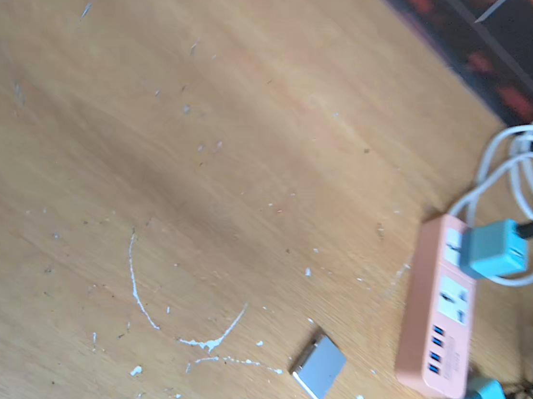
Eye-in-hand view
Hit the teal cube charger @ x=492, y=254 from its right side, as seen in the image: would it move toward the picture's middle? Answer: yes
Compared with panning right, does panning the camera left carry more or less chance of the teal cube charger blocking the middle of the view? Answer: less
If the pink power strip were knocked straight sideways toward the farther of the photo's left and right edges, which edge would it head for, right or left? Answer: left
